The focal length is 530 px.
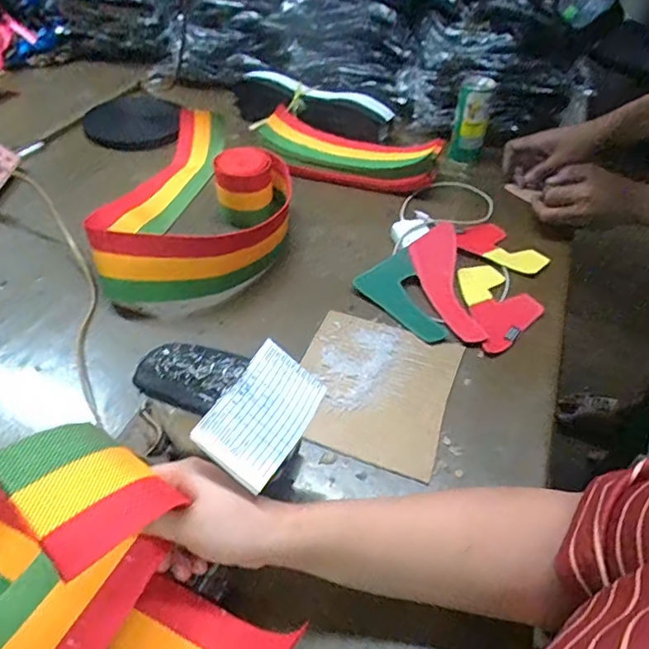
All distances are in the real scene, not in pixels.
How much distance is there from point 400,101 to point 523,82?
0.719 feet

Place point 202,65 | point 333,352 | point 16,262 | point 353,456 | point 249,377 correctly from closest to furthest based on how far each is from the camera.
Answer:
point 249,377
point 353,456
point 333,352
point 16,262
point 202,65

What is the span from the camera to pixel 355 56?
92.8 cm

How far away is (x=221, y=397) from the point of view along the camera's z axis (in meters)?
0.37

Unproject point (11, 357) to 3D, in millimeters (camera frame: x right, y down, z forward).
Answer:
(-337, 35, 567)

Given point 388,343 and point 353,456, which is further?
point 388,343

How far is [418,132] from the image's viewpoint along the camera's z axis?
3.087ft

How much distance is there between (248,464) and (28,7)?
1.18m

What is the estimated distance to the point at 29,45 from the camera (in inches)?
43.68

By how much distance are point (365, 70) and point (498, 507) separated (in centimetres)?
81.1

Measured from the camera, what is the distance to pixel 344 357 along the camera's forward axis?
1.859 feet

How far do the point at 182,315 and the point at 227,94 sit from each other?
65.0 cm

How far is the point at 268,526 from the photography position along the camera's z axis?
1.150ft

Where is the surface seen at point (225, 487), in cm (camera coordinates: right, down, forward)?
(-6.8, 11.2, 36.1)

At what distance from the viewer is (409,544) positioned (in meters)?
0.35

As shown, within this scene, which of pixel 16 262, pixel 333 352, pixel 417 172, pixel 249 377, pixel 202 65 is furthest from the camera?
pixel 202 65

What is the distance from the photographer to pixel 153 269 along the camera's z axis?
59.5 cm

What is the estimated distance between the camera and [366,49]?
91.4 centimetres

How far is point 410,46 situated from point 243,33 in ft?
1.12

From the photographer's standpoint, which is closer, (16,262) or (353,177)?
(16,262)

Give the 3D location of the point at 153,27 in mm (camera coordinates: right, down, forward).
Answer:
(-342, -595, 1055)

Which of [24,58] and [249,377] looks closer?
[249,377]

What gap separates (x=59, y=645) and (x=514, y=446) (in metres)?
0.38
